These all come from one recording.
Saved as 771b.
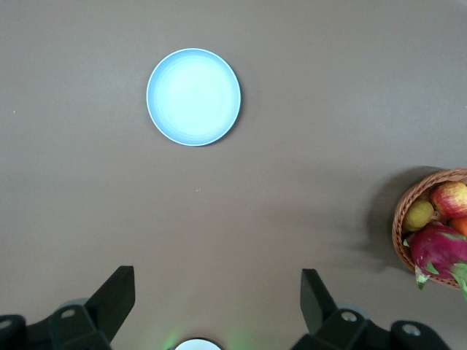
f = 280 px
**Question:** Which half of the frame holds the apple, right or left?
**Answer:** Right.

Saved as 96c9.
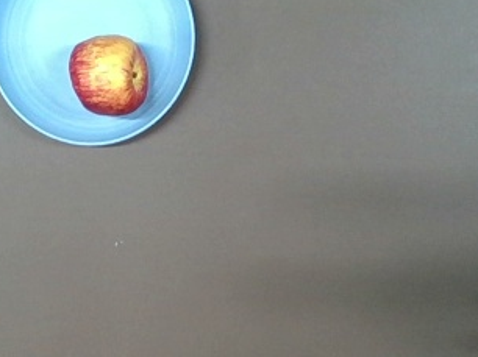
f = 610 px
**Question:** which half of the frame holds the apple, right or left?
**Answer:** Left.

